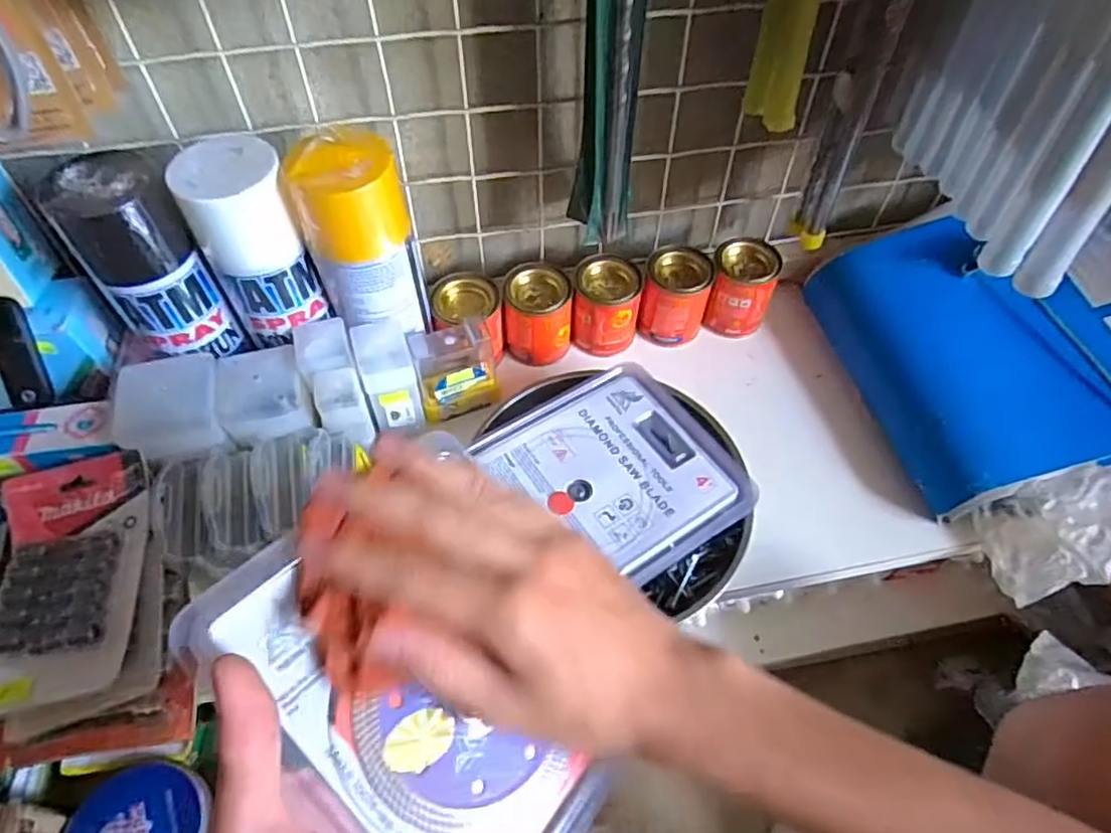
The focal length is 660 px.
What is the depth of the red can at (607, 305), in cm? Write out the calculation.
Endpoints: (607, 254), (607, 357)
Physical span ≈ 8.5 cm
Span in pixels = 357 − 254 = 103 px
Depth = focal length × physical span / span in pixels = 660 × 8.5 / 103 = 54.5 cm
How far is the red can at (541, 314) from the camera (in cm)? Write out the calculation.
Endpoints: (537, 262), (537, 366)
Physical span ≈ 8.5 cm
Span in pixels = 366 − 262 = 104 px
Depth = focal length × physical span / span in pixels = 660 × 8.5 / 104 = 53.9 cm
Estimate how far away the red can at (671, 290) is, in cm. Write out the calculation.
Endpoints: (676, 246), (676, 346)
Physical span ≈ 8.3 cm
Span in pixels = 346 − 246 = 100 px
Depth = focal length × physical span / span in pixels = 660 × 8.3 / 100 = 54.8 cm
